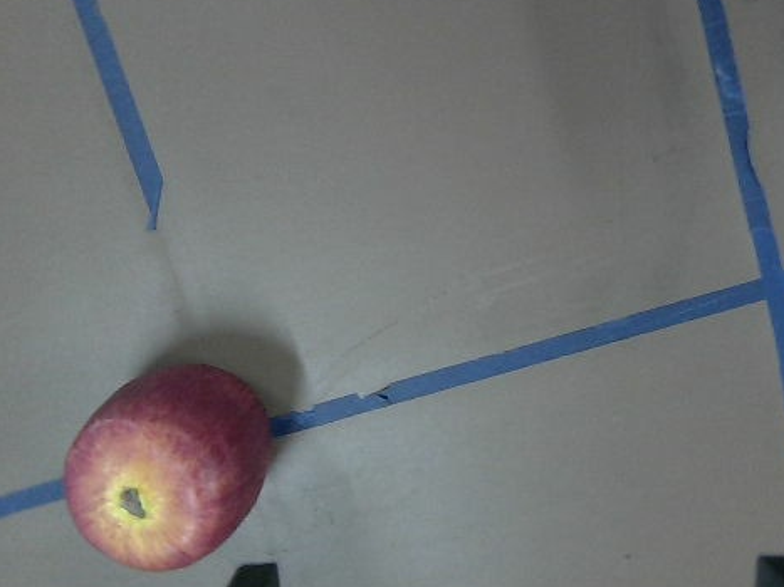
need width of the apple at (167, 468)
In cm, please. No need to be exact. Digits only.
7
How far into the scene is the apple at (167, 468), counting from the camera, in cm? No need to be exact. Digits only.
29
